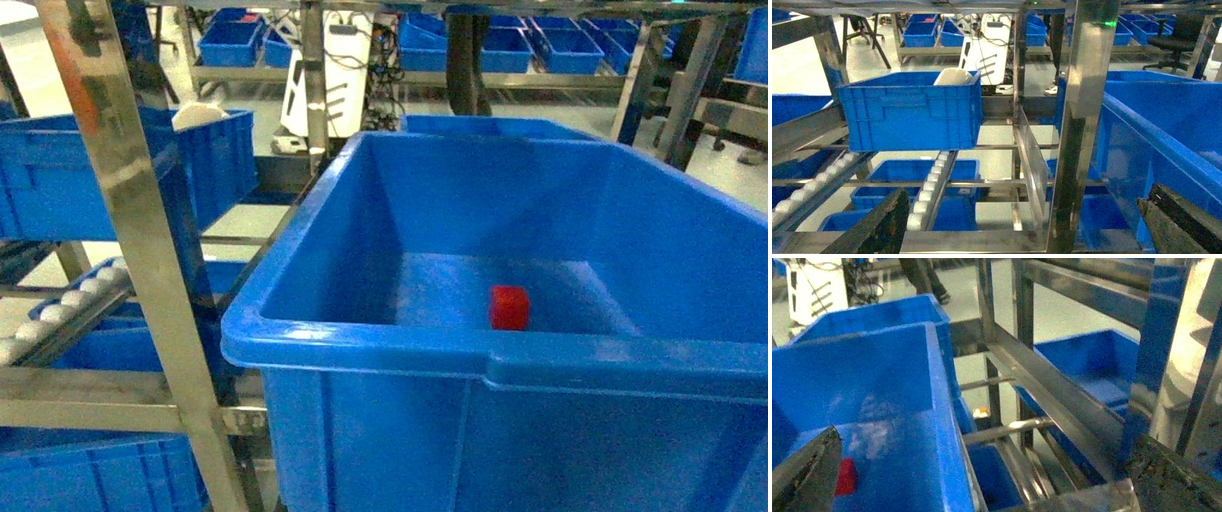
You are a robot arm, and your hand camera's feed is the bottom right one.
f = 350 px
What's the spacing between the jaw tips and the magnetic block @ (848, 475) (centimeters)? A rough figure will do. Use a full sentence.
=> The distance from the fingertips to the magnetic block @ (848, 475) is 42cm.
